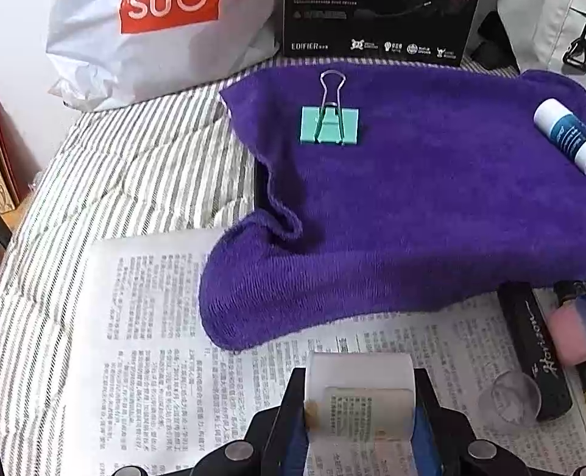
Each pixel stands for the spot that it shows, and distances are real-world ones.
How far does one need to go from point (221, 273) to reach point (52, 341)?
0.401 ft

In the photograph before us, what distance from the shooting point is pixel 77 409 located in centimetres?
15.6

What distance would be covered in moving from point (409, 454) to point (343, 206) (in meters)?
0.147

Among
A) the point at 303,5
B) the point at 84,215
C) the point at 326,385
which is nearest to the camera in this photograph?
the point at 326,385

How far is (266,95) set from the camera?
26.7cm

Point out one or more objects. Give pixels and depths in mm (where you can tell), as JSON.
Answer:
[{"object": "black tube", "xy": [535, 349], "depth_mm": 153}, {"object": "small white bottle", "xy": [359, 395], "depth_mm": 91}, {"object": "purple towel", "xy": [456, 203], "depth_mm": 228}, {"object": "newspaper", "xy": [151, 349], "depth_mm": 177}, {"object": "green binder clip", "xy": [329, 124], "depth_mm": 264}, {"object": "clear cap", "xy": [511, 398]}]

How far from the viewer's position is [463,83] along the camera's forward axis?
0.297 meters

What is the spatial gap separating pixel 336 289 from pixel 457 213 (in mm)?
109

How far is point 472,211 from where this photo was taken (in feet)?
0.730

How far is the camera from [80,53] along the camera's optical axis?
29.1cm

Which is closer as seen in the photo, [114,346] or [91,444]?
[91,444]

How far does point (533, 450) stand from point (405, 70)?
0.299 m

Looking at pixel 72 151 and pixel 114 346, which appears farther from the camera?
pixel 72 151

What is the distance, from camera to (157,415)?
0.510 feet

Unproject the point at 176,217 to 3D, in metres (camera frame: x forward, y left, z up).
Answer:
(0.241, 0.078, 0.015)

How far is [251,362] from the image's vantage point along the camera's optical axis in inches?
6.77

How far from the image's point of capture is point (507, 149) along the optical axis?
269 millimetres

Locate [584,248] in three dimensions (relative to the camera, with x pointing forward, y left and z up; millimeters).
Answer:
(164, -162, -1)
